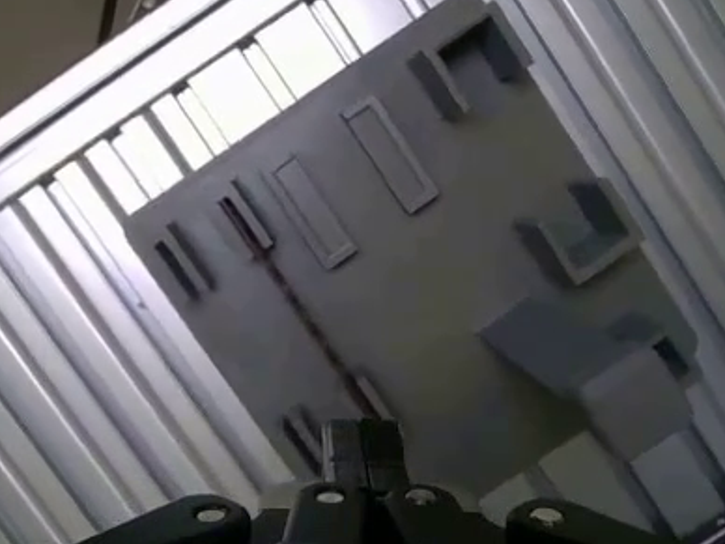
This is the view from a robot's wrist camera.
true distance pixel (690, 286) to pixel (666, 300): 1.8 cm.
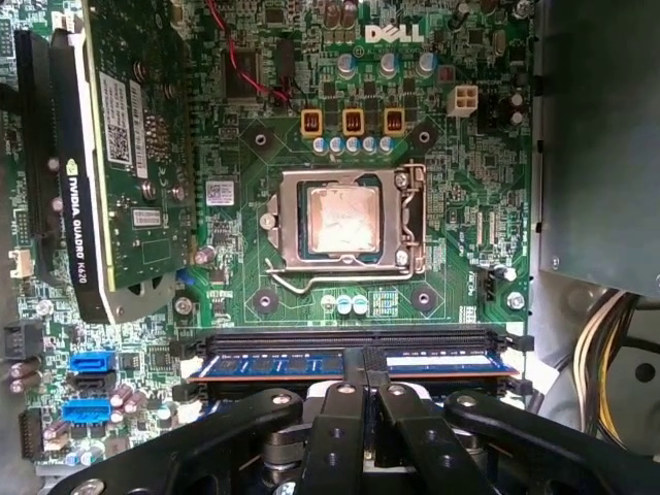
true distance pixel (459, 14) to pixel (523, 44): 3.4 cm.
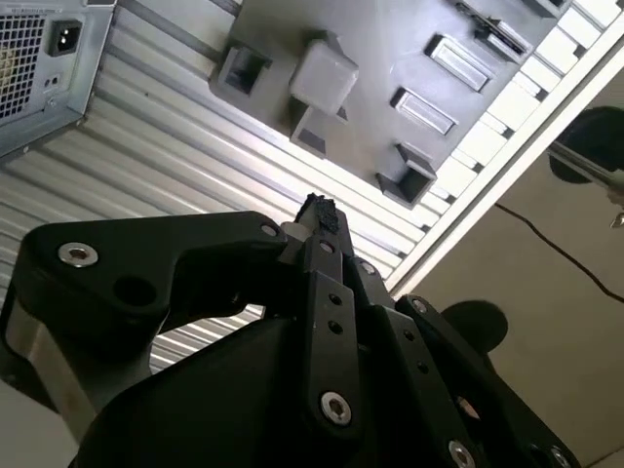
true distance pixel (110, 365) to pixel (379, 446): 4.9 cm.
